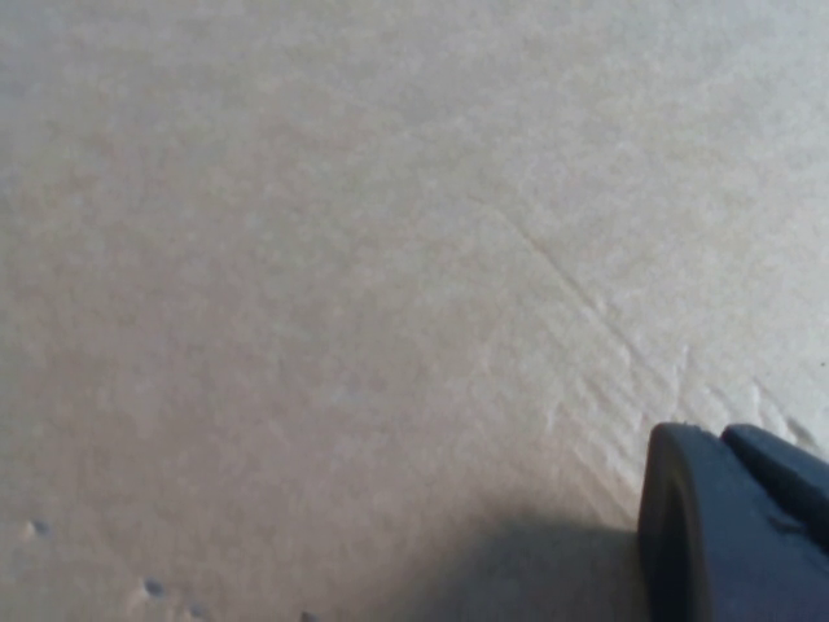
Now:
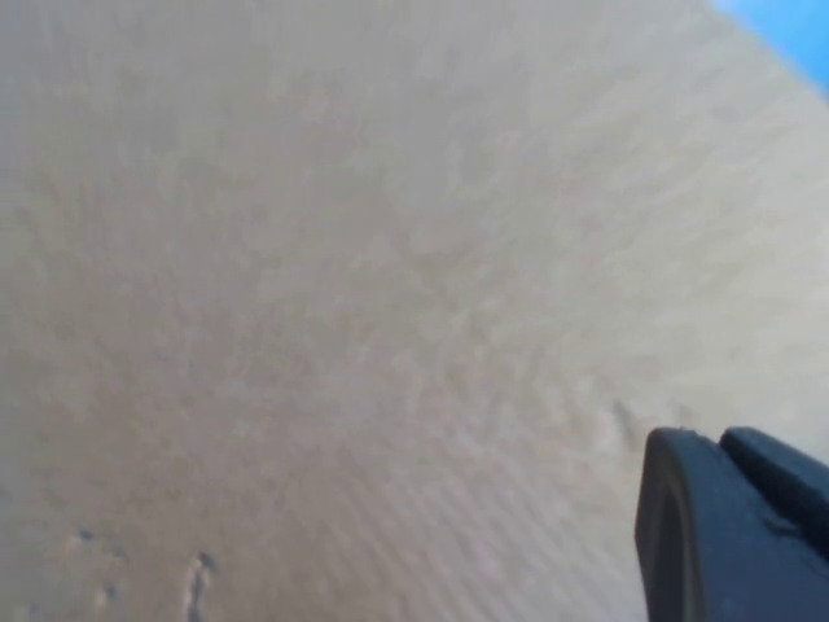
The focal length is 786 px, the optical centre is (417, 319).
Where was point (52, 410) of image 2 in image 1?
[111, 421]
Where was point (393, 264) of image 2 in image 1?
[515, 246]
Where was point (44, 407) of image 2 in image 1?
[101, 417]
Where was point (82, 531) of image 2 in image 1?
[148, 582]
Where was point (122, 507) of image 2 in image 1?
[202, 549]
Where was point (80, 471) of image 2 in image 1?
[148, 500]
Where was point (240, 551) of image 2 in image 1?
[353, 609]
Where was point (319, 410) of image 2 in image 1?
[439, 424]
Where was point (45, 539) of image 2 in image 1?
[105, 592]
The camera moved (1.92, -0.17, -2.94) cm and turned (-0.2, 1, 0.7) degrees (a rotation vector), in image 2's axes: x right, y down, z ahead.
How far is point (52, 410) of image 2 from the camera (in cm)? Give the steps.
Same point in image 1: (111, 421)
Lens distortion: small
Corrected for the turn = (111, 421) rotated by (0.2, -1, -0.7) degrees = (97, 423)
Disparity in x = 97 - 52 = 45 px
Pixels from centre = 97 - 417 = -320 px
Depth = (focal length * move right - pixels from centre * move ahead) / disparity = (786 * 1.92 - (-320) * (-2.94)) / 45 = (1509.12 - 940.8) / 45 = 568.32 / 45 = 12.6 cm
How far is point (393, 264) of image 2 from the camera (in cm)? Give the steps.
Same point in image 1: (515, 246)
Lens distortion: small
Corrected for the turn = (515, 246) rotated by (0.2, -1, -0.7) degrees = (500, 242)
Disparity in x = 500 - 393 = 107 px
Pixels from centre = 500 - 417 = 83 px
Depth = (focal length * move right - pixels from centre * move ahead) / disparity = (786 * 1.92 - 83 * (-2.94)) / 107 = (1509.12 - (-244.02)) / 107 = 1753.14 / 107 = 16.4 cm
